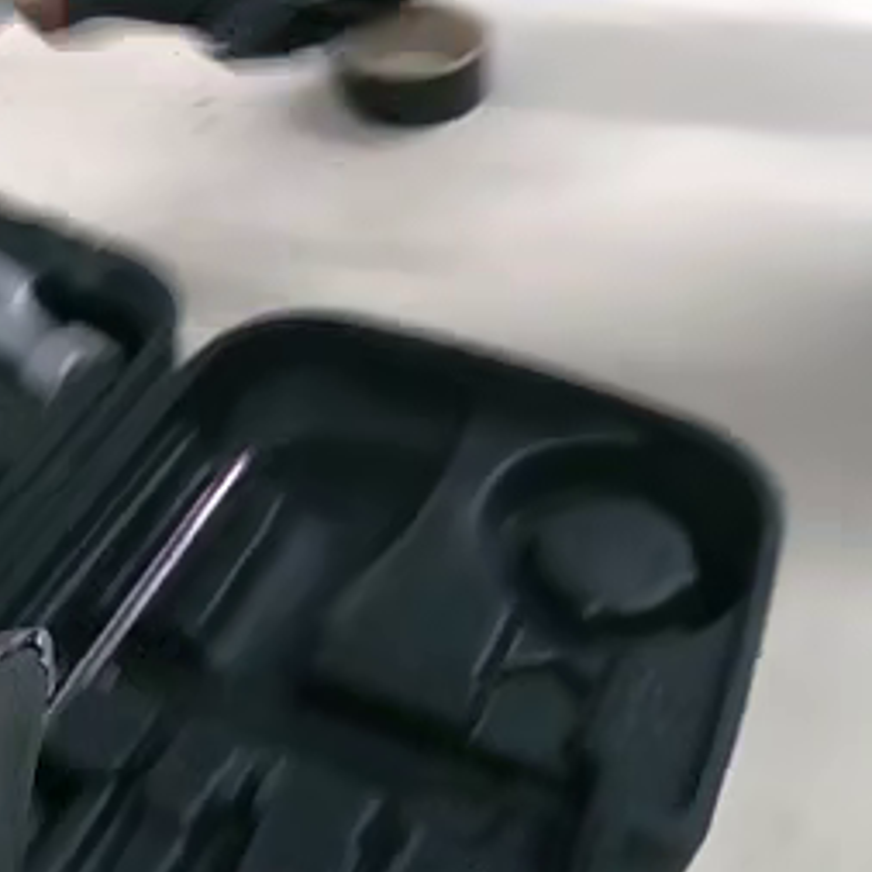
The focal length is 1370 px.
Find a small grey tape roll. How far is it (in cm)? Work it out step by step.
Location: (418, 70)
Opposite edges: (332, 65), (487, 65)
Size in the image = 487 - 332 = 155 px
Real size: about 4.8 cm
Depth = focal length * real size / size in the image = 1370 * 4.8 / 155 = 42.4 cm
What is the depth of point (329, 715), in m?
0.26
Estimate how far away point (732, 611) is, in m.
0.27
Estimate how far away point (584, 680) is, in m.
0.26
